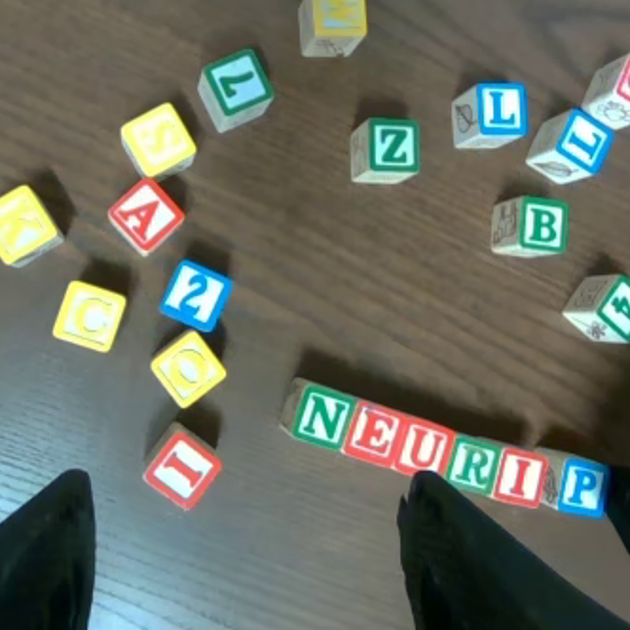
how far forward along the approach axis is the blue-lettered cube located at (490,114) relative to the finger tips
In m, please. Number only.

0.288

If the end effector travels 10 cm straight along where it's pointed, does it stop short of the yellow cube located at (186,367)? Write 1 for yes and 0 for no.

1

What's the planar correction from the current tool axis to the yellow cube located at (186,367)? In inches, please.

left by 1.1, down by 4.1

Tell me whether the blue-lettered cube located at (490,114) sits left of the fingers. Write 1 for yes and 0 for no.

0

